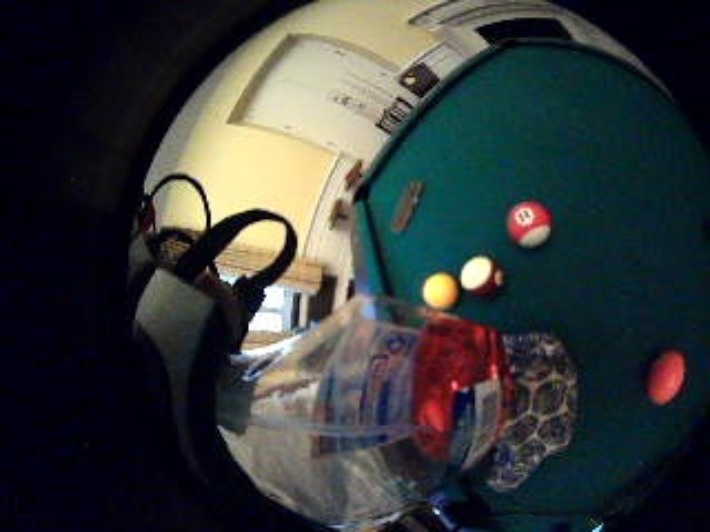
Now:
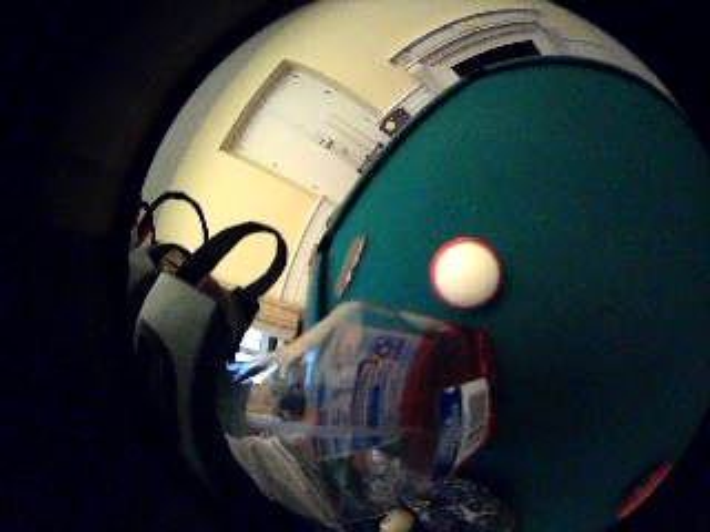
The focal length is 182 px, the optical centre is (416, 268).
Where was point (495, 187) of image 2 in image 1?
[538, 151]
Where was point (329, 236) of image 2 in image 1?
[365, 186]
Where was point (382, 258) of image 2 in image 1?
[444, 197]
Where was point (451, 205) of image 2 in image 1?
[504, 159]
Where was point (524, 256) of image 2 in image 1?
[559, 196]
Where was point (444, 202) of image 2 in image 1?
[498, 157]
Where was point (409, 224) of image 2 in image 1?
[468, 171]
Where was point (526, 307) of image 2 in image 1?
[562, 225]
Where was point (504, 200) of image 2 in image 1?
[545, 161]
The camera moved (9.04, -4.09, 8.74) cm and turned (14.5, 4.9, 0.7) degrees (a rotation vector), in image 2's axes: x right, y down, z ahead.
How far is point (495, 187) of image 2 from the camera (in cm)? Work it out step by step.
In image 1: (538, 151)
Lens distortion: too large to triangulate
Estimated depth ≈ 20.1 cm
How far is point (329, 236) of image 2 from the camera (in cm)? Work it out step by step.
In image 1: (365, 186)
Lens distortion: too large to triangulate
Estimated depth ≈ 79.0 cm
